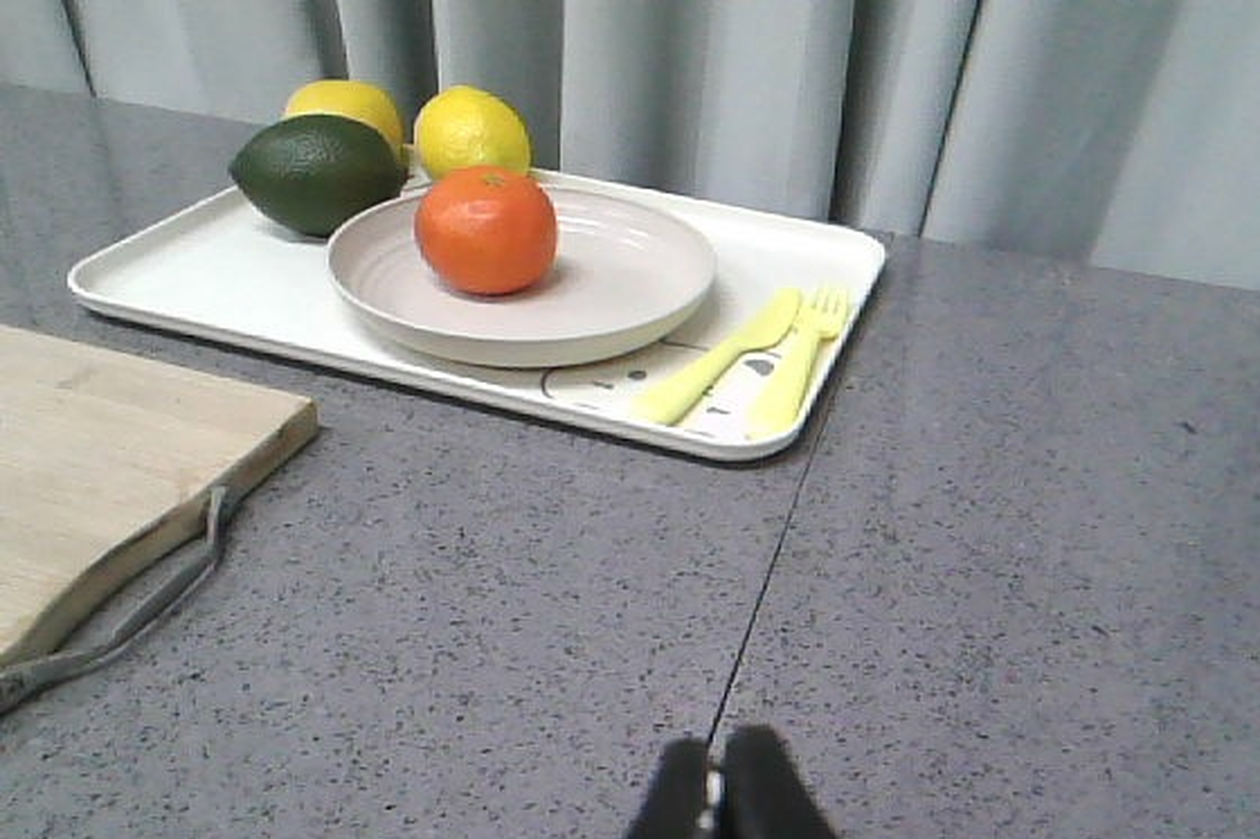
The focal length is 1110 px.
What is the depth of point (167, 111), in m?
0.799
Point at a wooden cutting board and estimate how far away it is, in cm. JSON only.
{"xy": [118, 444], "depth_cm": 43.3}
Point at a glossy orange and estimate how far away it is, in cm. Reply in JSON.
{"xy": [487, 235], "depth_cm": 55.1}
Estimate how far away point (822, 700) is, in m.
0.371
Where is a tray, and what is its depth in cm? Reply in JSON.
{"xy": [212, 271], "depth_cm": 59.0}
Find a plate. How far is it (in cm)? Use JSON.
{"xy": [633, 271], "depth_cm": 63.1}
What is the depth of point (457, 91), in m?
0.666
